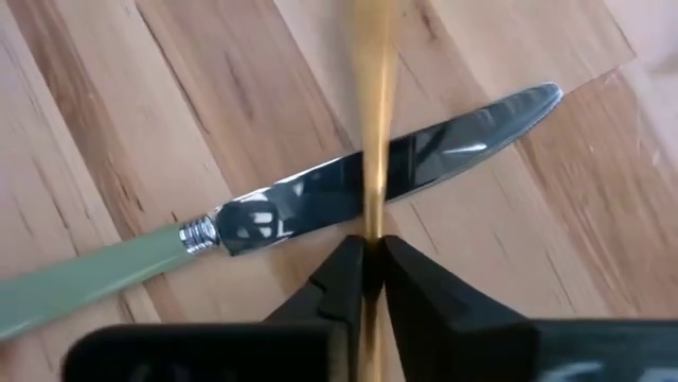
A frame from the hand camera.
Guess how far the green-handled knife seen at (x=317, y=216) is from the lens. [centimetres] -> 10.8 centimetres
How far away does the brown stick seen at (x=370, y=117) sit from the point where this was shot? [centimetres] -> 10.3 centimetres
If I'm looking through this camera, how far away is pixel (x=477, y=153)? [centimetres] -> 10.4 centimetres
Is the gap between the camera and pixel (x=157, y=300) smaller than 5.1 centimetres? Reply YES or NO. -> NO
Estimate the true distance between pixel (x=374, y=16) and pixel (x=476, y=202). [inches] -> 2.5 inches
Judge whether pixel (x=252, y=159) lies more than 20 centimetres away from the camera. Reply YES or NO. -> NO
